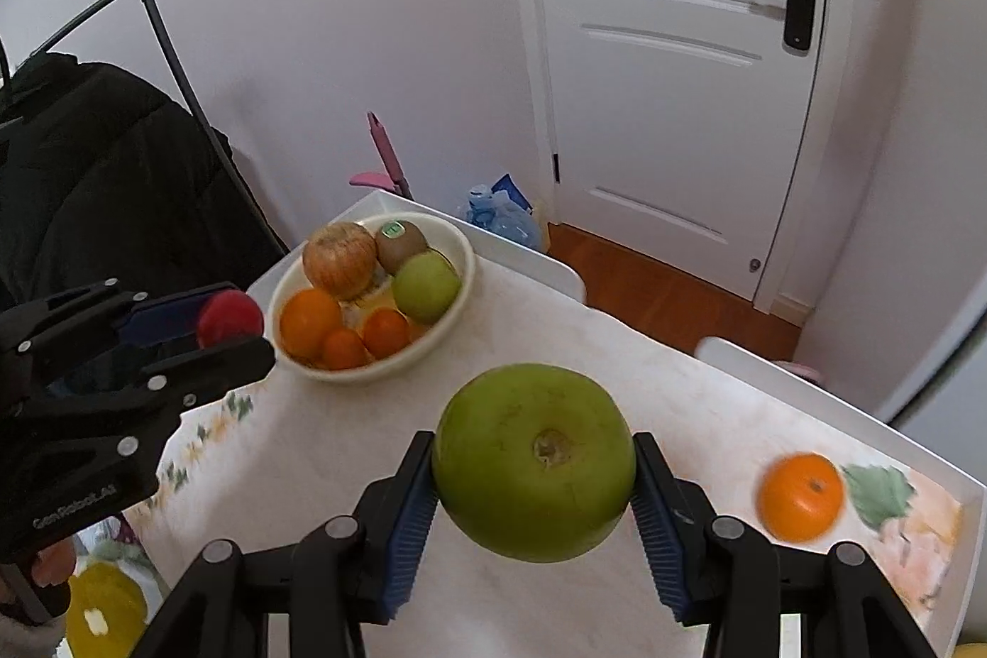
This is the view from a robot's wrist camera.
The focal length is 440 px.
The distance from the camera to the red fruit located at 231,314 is 14 cm.
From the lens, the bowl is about 40 cm away.
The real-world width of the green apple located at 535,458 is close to 5 cm.
